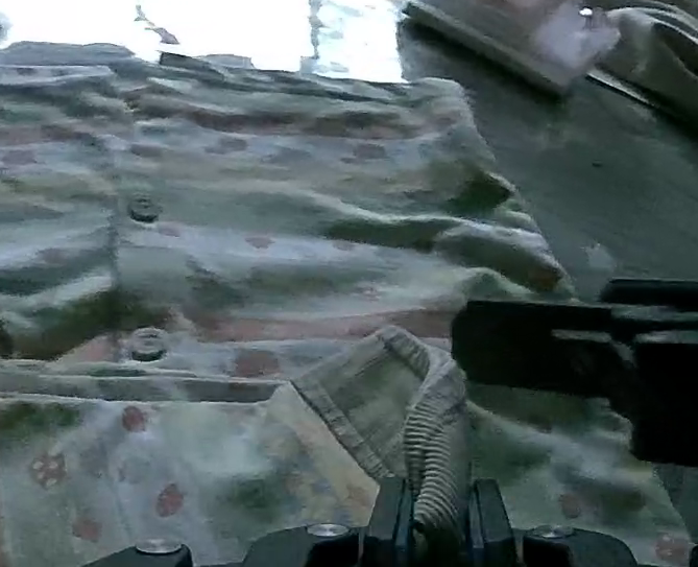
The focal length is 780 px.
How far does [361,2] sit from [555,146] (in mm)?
172

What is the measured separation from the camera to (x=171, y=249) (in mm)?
268

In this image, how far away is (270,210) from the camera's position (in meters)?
0.31

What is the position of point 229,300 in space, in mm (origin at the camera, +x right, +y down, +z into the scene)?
(-41, 6, 260)

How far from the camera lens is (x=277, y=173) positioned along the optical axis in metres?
0.33

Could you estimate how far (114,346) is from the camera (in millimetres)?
231

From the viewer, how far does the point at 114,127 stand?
0.32m

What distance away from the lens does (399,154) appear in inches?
14.03

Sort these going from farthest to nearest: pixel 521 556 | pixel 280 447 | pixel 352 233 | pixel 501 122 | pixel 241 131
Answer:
pixel 501 122
pixel 241 131
pixel 352 233
pixel 280 447
pixel 521 556

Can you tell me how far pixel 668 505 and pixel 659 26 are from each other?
16.18 inches

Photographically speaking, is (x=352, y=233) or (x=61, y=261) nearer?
(x=61, y=261)

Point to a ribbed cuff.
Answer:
[434, 442]

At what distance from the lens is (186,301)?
9.96 inches

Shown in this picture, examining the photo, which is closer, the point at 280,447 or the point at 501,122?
the point at 280,447

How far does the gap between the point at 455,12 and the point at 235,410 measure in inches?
13.33

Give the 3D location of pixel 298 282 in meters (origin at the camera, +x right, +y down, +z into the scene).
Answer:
(-0.018, 0.000, 0.278)

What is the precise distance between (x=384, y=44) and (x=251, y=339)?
0.26 m

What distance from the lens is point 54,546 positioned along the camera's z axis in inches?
6.63
